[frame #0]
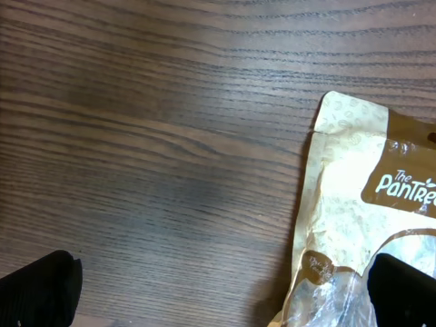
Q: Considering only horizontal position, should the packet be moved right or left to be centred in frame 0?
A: Left
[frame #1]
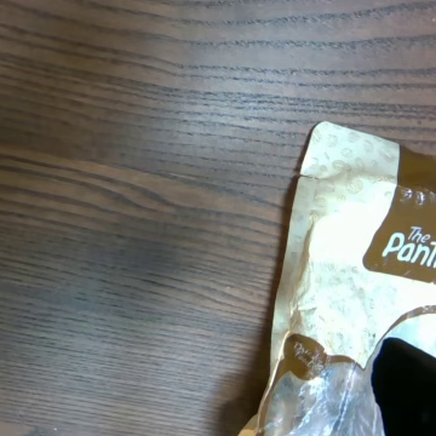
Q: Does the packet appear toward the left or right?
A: Right
